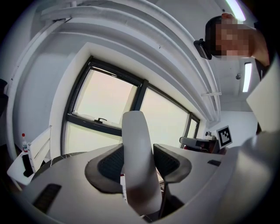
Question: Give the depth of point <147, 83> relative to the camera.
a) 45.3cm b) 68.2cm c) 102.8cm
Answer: c)

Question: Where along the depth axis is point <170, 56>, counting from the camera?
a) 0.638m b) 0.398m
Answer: a)

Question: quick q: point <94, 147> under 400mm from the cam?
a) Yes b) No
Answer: b)

